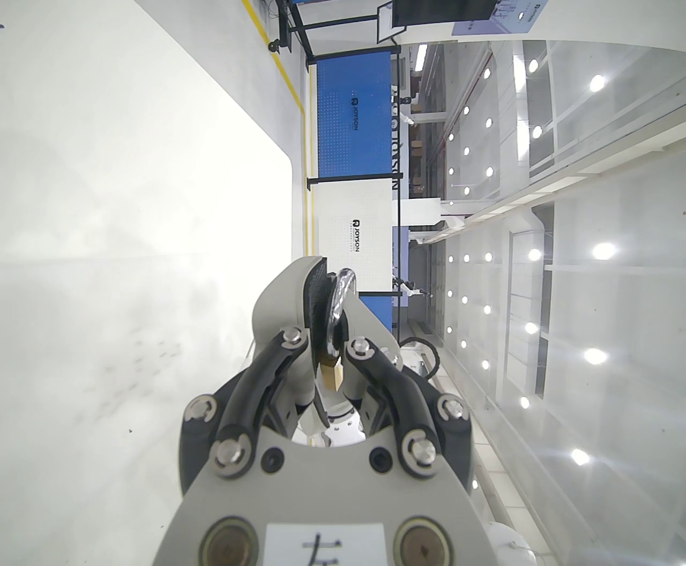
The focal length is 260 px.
Prompt: The surface at column 278, row 78 and the steel shackle at column 341, row 293: distance?
Response: 2.74 metres

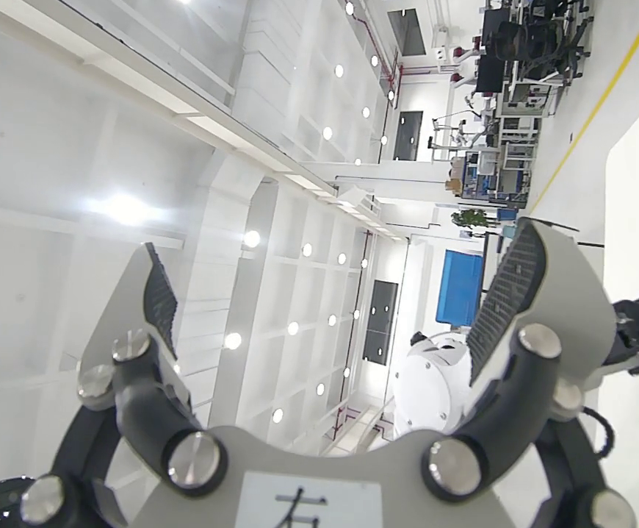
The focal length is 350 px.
Prompt: The surface at column 407, row 284 and the surface at column 322, row 275: distance?
Response: 1.54 metres

